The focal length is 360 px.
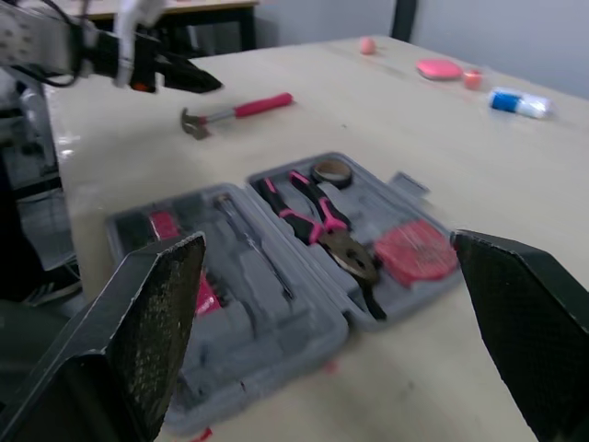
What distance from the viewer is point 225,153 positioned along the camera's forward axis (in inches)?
16.74

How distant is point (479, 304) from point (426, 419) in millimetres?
145

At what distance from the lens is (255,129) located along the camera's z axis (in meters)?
0.475

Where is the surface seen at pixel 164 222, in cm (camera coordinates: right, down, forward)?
(-11.2, 0.1, 30.7)

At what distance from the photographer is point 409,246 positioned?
0.912ft

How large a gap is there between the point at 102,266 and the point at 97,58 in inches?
9.54

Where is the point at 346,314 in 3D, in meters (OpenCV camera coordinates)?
(0.033, 0.062, 0.240)

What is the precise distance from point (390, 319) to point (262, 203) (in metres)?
0.150

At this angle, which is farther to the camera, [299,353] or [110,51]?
[110,51]

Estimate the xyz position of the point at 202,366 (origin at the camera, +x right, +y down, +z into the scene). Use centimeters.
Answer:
(-5.6, 8.8, 21.6)

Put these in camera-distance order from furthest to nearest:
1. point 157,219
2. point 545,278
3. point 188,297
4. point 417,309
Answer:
point 157,219 > point 417,309 > point 188,297 > point 545,278

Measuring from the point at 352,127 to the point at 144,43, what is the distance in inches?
10.57

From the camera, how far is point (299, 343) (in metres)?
0.226

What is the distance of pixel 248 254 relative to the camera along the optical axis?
27.7 centimetres

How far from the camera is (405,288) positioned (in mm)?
257

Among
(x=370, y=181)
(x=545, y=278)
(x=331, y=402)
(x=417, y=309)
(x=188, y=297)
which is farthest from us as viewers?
(x=370, y=181)

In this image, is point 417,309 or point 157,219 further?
point 157,219

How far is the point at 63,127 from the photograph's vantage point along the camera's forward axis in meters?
0.492

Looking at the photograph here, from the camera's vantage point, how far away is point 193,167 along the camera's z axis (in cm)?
40.2

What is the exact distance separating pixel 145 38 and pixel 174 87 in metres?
0.061

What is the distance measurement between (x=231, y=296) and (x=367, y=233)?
12.1cm

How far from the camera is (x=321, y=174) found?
0.359 meters

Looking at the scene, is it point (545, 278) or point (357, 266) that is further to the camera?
point (357, 266)
